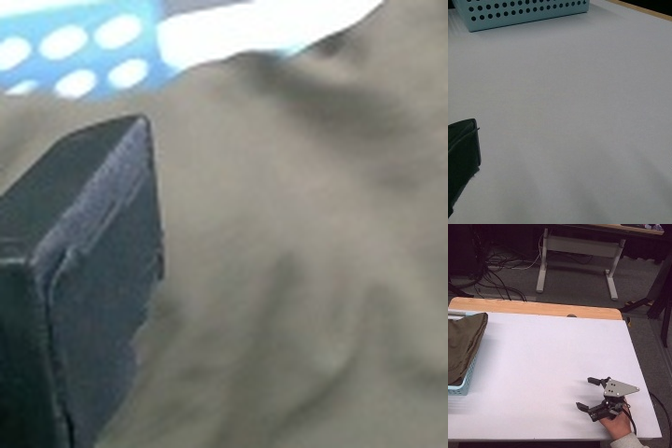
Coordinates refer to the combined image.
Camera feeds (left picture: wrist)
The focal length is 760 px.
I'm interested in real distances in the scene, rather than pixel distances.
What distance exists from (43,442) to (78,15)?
6.13 inches

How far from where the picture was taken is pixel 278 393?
20.7 cm

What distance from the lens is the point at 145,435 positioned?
0.681 ft

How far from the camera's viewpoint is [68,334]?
8.1cm

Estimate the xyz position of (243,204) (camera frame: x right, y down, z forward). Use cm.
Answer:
(0.6, -0.6, 21.6)

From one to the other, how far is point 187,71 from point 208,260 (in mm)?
59

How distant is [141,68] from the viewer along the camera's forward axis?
230 mm

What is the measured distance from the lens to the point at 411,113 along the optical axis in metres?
0.218

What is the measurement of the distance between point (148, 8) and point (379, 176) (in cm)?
8.0

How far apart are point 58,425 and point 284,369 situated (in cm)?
13.4

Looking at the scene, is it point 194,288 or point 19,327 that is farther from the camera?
point 194,288

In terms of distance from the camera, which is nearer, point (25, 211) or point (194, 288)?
point (25, 211)

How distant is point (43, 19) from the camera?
8.34 inches

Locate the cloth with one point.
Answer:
(446,208)

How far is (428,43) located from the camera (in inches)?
8.54

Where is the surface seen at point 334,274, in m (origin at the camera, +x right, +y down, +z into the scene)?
(0.031, 0.014, 0.211)

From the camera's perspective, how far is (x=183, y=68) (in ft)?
0.757
